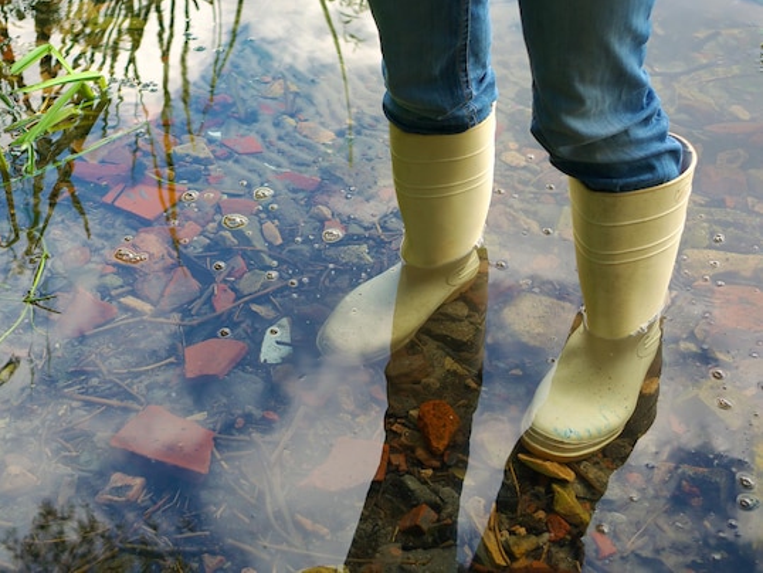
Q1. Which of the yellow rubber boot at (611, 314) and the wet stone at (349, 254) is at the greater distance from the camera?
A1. The wet stone

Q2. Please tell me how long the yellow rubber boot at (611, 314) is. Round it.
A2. Roughly 0.4 m

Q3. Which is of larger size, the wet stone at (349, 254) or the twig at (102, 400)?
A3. The twig

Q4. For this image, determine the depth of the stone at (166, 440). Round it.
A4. Roughly 1.6 m

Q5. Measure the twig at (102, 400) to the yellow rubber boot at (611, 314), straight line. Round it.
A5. Roughly 0.6 m

